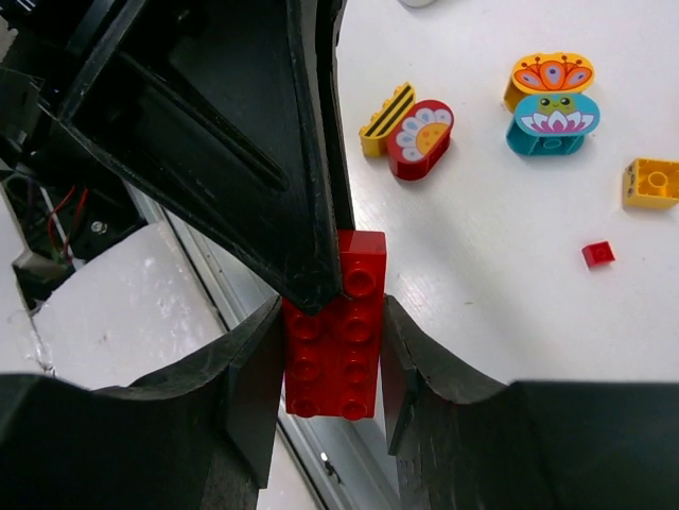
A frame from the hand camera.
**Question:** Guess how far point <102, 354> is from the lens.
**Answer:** 346 millimeters

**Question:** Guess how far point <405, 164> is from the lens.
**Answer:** 331 millimeters

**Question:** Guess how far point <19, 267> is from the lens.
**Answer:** 386 millimeters

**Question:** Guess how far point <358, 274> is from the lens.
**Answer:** 124 millimeters

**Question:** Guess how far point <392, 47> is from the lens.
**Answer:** 397 millimeters

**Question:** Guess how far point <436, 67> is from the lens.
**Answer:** 384 millimeters

